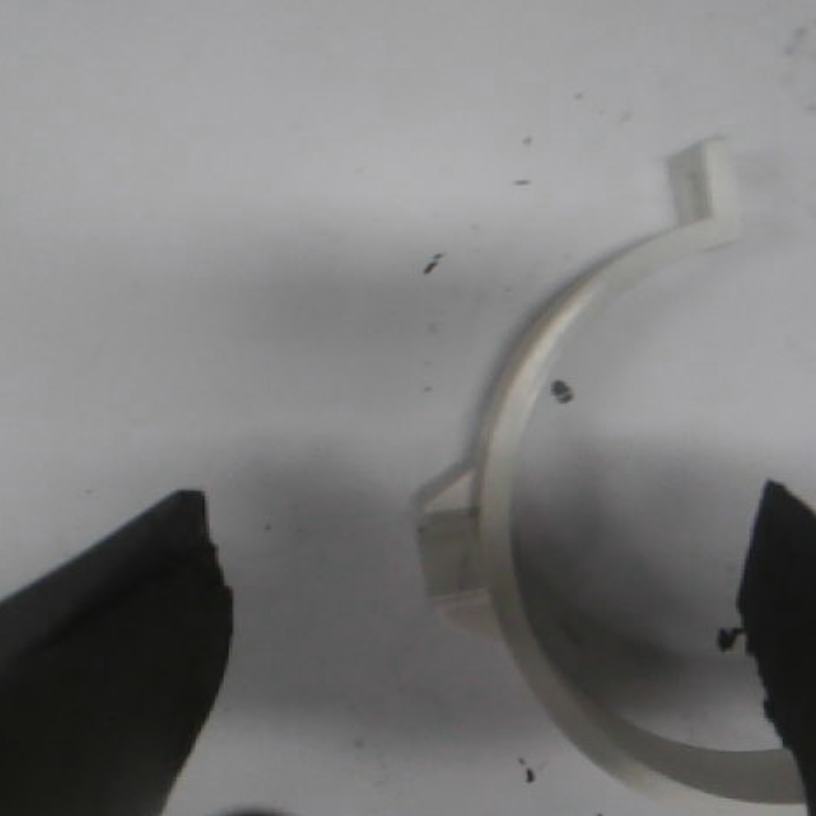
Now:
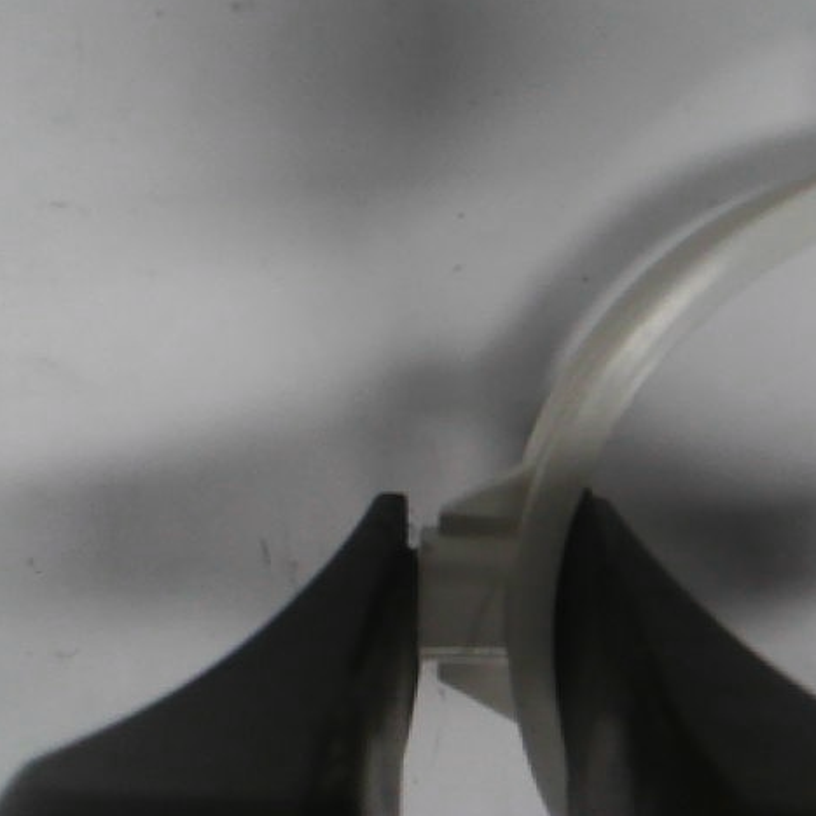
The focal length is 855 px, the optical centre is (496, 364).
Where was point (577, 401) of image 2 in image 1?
moved
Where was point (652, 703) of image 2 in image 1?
on the gripper
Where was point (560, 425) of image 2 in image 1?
moved
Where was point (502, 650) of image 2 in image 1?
moved
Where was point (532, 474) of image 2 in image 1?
moved
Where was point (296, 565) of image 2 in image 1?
out of view
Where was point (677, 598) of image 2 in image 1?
on the gripper
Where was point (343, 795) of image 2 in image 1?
on the gripper
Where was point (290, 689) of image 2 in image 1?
on the gripper
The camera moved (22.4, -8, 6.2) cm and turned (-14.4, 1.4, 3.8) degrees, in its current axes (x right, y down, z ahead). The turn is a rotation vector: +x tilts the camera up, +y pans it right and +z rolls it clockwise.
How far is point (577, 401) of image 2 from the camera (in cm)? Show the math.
Same point in image 1: it moved, so can't triangulate
Depth by eye ~ 11.3 cm
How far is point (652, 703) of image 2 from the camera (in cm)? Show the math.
Same point in image 1: it moves with the camera, so can't triangulate
Depth by eye ~ 7.7 cm
